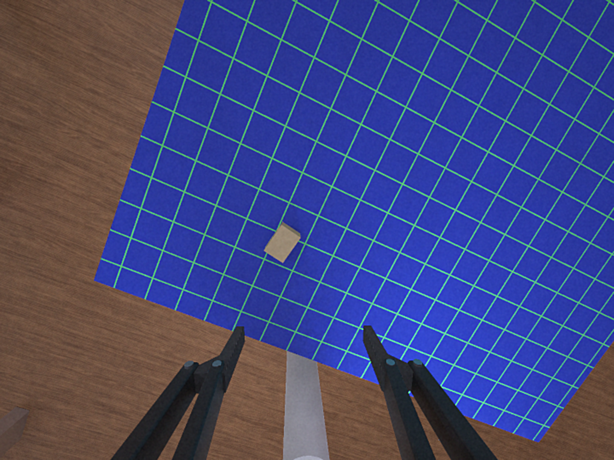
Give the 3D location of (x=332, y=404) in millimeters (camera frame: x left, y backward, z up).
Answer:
(-164, -1566, -1134)

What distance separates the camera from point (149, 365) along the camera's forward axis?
144.3 centimetres

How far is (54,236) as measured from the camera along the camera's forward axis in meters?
1.269

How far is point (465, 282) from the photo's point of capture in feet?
1.321

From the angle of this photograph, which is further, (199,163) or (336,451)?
(336,451)

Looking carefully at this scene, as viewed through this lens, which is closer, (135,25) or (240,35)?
(240,35)

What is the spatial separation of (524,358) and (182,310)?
0.606 meters

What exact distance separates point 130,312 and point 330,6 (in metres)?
1.665

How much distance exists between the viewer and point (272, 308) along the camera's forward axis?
393 millimetres

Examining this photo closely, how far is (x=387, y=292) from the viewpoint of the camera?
0.399 m

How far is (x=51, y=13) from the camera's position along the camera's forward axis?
1.082m

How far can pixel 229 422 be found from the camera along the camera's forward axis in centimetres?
155.0

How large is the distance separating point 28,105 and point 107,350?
4.384ft

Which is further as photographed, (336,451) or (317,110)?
(336,451)

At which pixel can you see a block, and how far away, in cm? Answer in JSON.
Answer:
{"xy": [282, 242], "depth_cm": 34.4}

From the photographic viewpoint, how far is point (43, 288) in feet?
4.326

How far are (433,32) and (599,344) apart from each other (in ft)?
2.006

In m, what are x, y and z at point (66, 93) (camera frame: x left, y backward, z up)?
(1.141, -1.145, 0.651)
